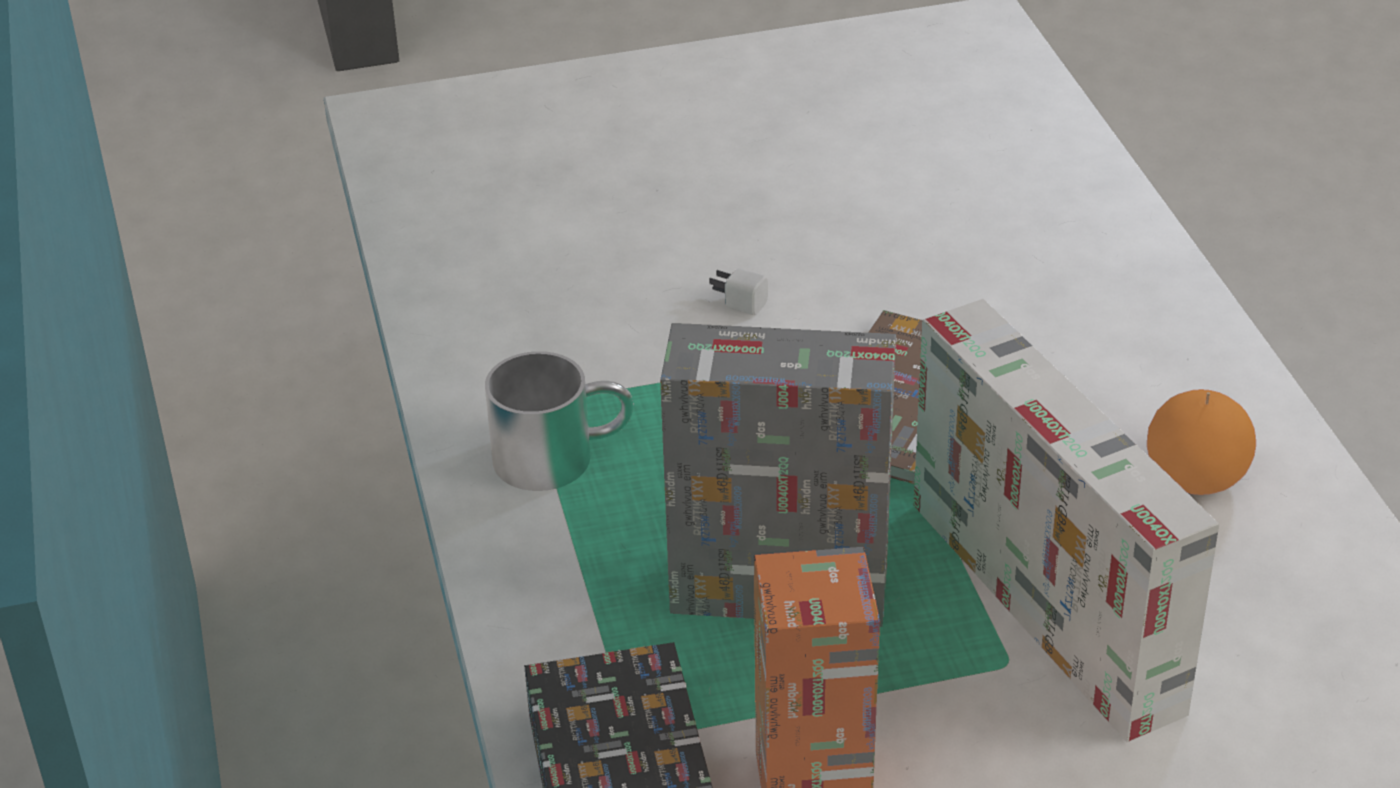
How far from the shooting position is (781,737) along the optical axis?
1487 millimetres

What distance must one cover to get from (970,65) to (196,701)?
96.9 cm

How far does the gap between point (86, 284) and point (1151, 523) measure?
799 mm

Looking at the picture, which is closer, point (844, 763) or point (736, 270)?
point (844, 763)

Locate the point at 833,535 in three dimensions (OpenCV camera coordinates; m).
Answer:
(0.094, 0.099, 1.634)

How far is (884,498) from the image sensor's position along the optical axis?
5.271ft

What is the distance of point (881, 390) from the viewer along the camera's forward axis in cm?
154.7

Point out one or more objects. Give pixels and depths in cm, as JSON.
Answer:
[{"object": "box", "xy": [815, 669], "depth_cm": 145.1}]

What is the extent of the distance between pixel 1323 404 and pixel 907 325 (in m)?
1.065

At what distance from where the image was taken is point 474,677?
5.432ft

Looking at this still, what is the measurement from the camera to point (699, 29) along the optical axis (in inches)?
140.07

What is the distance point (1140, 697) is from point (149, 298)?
1828mm

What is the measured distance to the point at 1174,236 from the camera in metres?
2.056

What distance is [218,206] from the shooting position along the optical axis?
10.541 ft

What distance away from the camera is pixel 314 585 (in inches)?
103.14

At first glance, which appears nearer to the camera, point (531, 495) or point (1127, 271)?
point (531, 495)

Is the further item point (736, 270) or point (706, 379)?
point (736, 270)

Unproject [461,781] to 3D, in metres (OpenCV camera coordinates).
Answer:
(-0.245, 0.398, 2.389)
